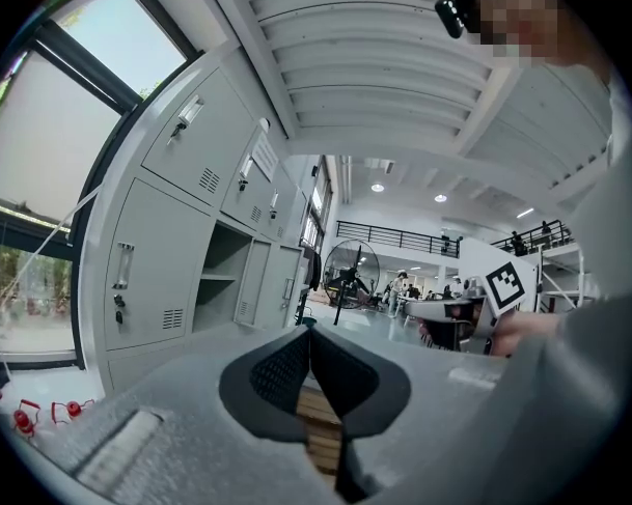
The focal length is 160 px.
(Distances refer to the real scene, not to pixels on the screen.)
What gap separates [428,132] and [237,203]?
1.920 metres

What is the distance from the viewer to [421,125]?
114.8cm

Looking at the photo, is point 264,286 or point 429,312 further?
point 264,286

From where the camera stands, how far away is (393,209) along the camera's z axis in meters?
5.986

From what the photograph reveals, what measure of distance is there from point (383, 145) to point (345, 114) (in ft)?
1.753

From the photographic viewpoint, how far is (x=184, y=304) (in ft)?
1.300

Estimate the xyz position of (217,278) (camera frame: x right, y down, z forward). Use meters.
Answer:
(-0.409, 0.110, 0.583)

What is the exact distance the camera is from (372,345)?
0.241 ft

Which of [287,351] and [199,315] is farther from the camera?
[199,315]

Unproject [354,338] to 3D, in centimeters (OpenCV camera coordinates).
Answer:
(2.2, 5.0, 8.3)

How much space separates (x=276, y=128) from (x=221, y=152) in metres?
1.344

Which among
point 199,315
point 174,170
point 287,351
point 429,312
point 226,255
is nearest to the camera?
point 287,351

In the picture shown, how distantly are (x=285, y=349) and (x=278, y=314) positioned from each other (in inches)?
26.41

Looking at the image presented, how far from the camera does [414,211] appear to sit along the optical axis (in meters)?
5.761

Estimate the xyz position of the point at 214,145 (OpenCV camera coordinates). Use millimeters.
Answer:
(-328, -346, 390)

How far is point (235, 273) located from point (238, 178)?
1.473ft

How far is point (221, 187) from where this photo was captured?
47.2cm

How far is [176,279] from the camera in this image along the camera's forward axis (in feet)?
1.201

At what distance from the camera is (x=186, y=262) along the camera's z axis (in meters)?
0.393

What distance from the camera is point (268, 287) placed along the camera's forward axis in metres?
0.692

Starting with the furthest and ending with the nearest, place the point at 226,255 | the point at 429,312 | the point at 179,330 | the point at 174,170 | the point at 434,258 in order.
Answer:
the point at 434,258, the point at 226,255, the point at 179,330, the point at 174,170, the point at 429,312

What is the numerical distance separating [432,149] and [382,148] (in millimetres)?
520
